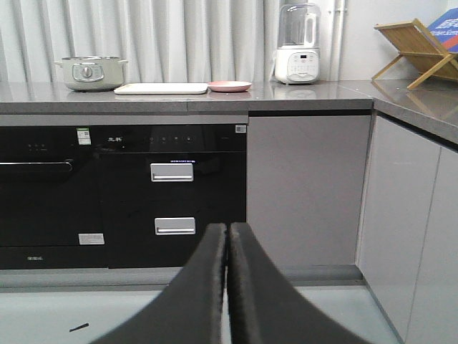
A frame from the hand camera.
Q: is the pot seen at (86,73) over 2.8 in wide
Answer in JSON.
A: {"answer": true}
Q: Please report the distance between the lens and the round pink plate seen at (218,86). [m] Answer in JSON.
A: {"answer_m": 1.497}
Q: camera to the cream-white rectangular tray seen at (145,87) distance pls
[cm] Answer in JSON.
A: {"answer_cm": 157.3}
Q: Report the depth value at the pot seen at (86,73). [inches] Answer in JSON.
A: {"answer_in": 57.4}
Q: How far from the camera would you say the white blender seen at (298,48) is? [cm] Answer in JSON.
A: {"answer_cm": 166.7}
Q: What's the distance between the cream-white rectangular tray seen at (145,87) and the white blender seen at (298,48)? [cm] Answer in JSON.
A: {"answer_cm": 72.7}
